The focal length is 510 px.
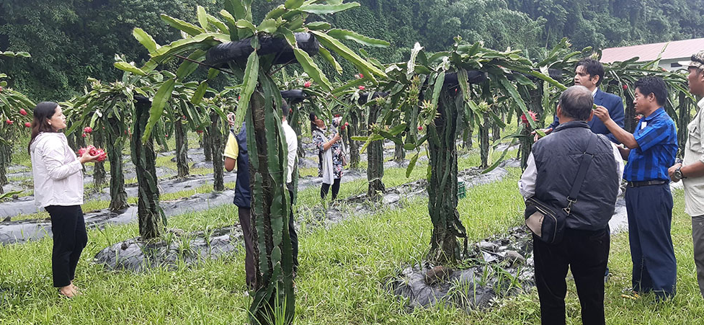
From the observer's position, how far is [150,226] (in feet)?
16.1

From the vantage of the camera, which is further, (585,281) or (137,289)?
(137,289)

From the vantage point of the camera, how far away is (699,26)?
41328mm

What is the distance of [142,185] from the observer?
4.88m

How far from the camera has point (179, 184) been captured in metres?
10.1

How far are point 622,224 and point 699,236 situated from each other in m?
2.88

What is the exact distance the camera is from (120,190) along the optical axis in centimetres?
684

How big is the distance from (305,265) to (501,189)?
4191mm

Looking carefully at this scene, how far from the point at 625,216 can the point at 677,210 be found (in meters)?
0.70

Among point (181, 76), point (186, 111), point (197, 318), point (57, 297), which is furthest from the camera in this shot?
point (186, 111)

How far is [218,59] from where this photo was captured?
2.45m

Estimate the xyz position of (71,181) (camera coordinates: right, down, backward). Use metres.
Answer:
(-1.99, 0.13, -3.73)

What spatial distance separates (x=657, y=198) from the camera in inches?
127

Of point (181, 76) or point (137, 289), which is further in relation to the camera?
point (137, 289)

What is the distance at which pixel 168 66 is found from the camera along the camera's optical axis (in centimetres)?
1968

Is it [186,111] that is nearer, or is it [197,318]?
[197,318]

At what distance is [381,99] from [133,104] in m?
2.32

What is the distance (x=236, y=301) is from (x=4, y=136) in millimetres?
6992

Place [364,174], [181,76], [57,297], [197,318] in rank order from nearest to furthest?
[181,76] < [197,318] < [57,297] < [364,174]

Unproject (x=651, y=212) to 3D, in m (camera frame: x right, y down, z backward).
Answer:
(1.92, 0.32, -3.24)

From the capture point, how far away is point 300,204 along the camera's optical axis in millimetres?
7207

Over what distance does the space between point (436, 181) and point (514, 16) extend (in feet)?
104

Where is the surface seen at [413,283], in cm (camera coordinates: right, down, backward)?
(43, 84, -355)
